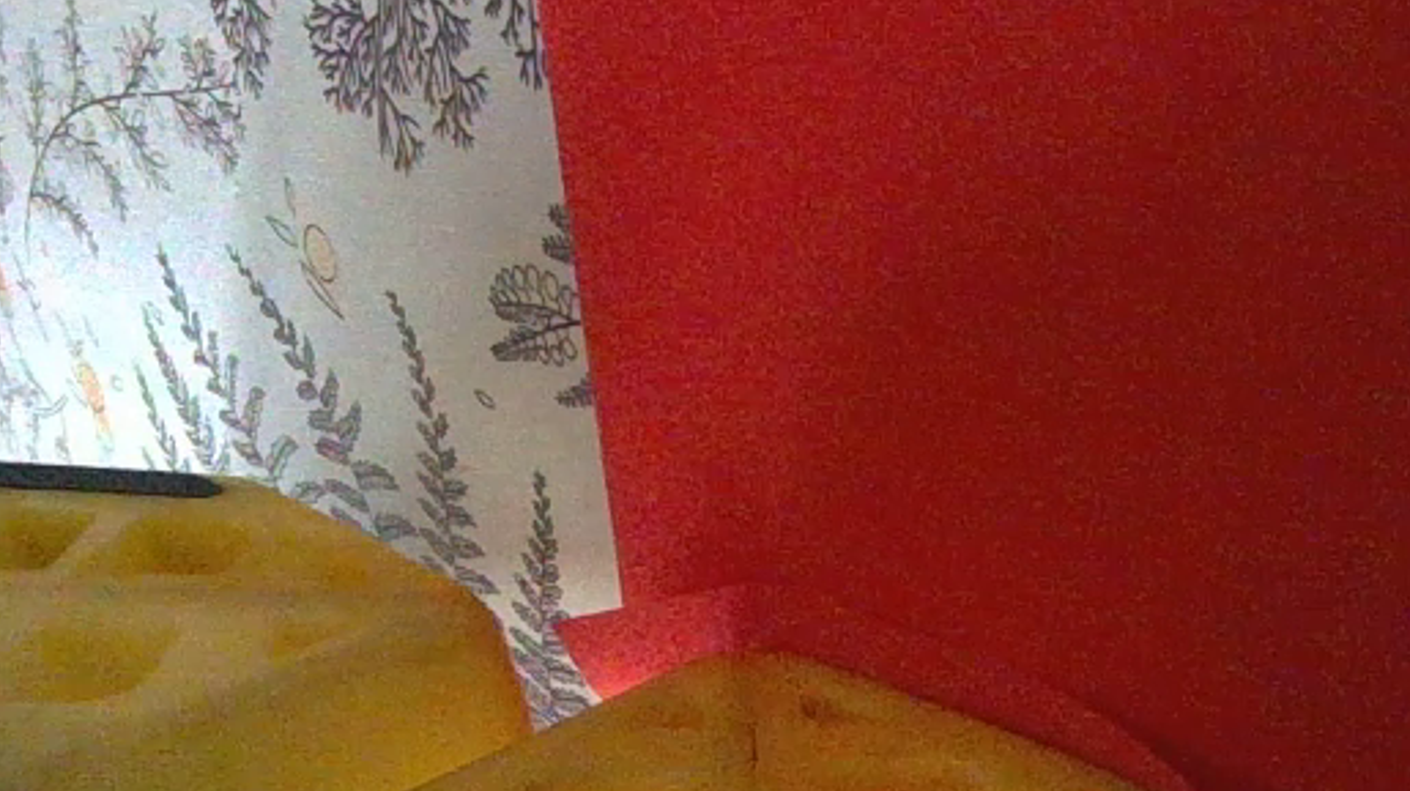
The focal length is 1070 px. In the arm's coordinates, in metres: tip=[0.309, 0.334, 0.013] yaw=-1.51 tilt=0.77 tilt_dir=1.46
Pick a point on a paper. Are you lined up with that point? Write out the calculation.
Paper: at (1060, 138)
Spot straight below the gripper: (755, 707)
Error right in the picture ≈ 0.026 m
Error up in the picture ≈ 0.053 m
Picture right, in the arm's axes = (cos(yaw), sin(yaw)) = (cos(-1.51), sin(-1.51)) = (0.061, -0.998)
Picture up, in the arm's axes = (-sin(yaw), cos(yaw)) = (0.998, 0.061)
Move = error right × picture right + error up × picture up = 0.026 × (0.061, -0.998) + 0.053 × (0.998, 0.061) = (0.054, -0.023) m
Target = tip + move = (0.309, 0.334) + (0.054, -0.023) = (0.363, 0.311) m
Distance to move = √(0.054² + (-0.023)²) = 0.059 m
Lined up (within 0.02 m)? 0.059 ≥ 0.02, so no
